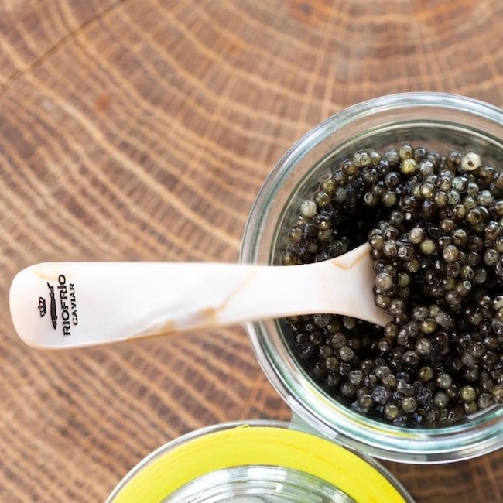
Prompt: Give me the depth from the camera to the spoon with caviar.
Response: 21.9 cm

